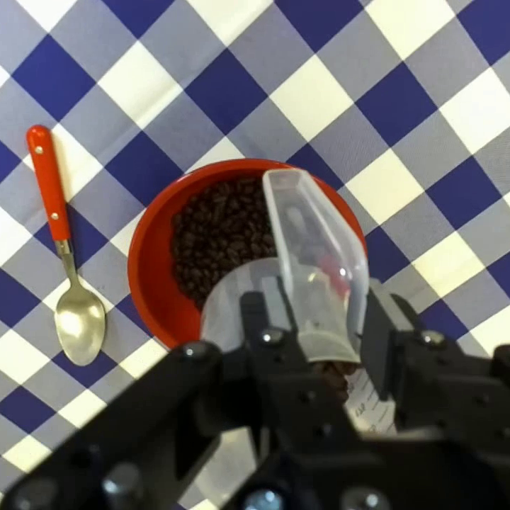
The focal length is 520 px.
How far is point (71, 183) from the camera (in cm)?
39.7
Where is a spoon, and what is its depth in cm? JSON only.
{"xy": [62, 248], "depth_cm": 41.2}
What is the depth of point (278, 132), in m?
0.379
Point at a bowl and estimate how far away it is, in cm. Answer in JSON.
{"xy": [157, 283], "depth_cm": 40.0}
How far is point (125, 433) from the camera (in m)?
0.095
